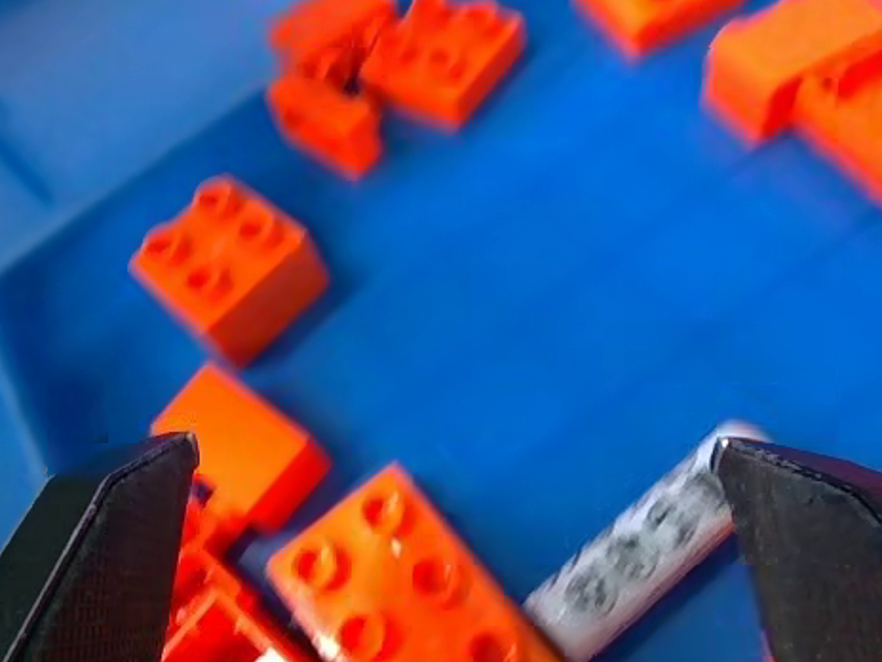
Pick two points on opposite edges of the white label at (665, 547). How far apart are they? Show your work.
True size ≈ 1.4 cm
Endpoints: (629, 506), (687, 571)
Apparent size = sqrt((687 - 629)^2 + (571 - 506)^2) = 87 px
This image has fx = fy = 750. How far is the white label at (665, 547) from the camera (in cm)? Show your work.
Distance = focal length * true size / apparent size = 750 * 1.4 / 87 = 12.1 cm
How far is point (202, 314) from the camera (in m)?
0.16
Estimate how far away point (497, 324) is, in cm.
15.9
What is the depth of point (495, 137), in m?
0.18
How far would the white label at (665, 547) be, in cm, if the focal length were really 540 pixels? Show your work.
Distance = focal length * true size / apparent size = 540 * 1.4 / 87 = 8.7 cm
